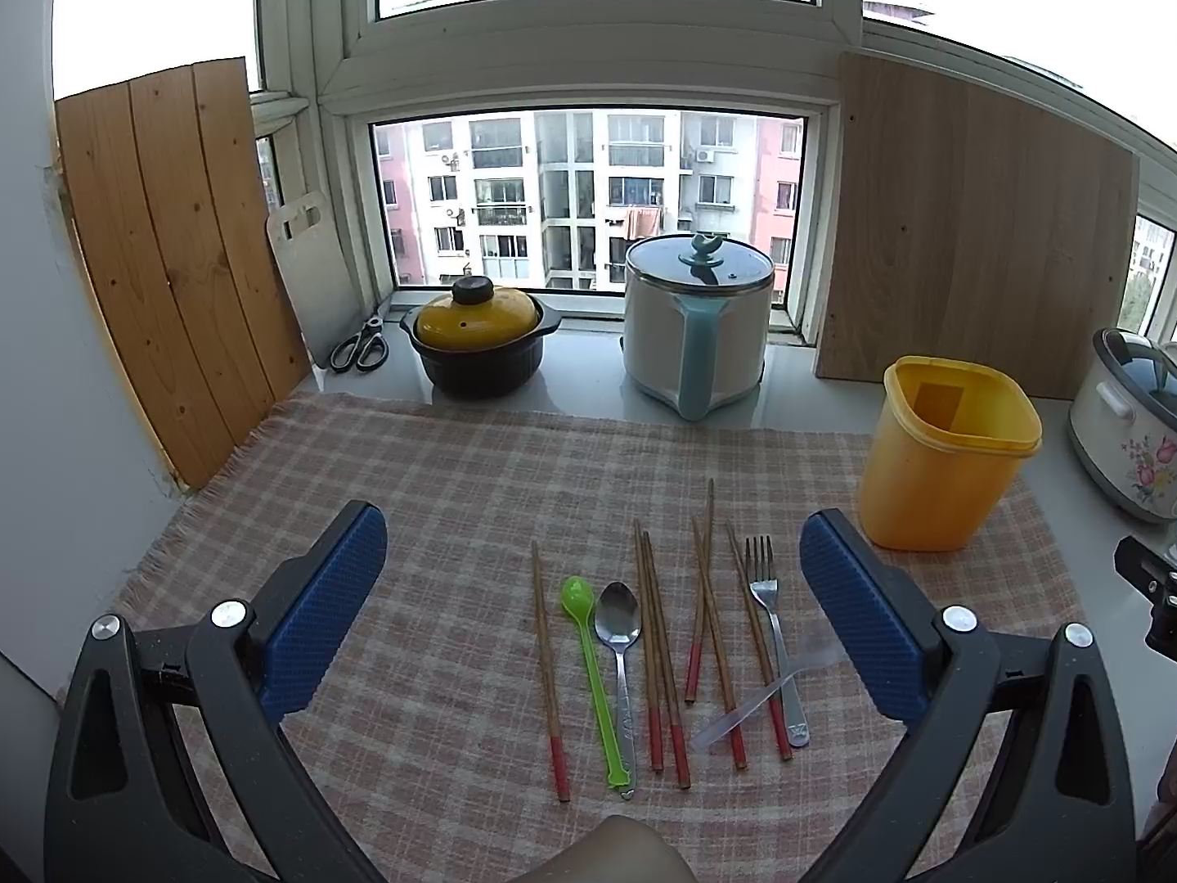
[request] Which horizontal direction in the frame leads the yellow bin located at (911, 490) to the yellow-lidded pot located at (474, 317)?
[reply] left
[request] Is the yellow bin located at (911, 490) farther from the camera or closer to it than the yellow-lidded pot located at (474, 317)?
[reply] closer
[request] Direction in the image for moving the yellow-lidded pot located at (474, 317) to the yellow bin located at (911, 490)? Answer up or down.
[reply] down
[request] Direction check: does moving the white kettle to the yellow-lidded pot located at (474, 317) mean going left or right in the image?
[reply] left
